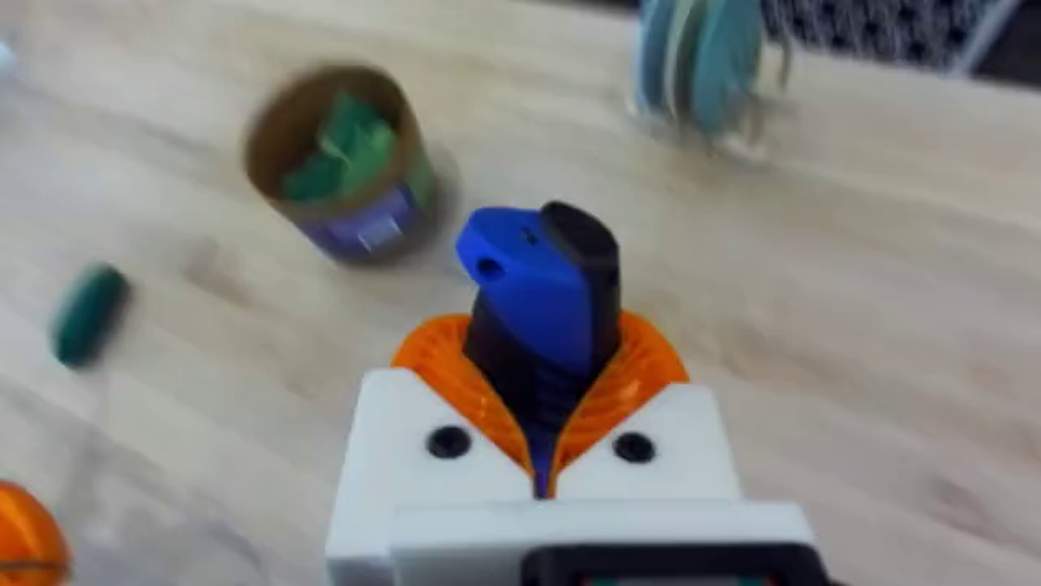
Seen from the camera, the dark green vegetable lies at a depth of 51.3 centimeters.
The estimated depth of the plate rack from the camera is 50.3 centimeters.
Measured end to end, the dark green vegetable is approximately 9.1 centimeters.
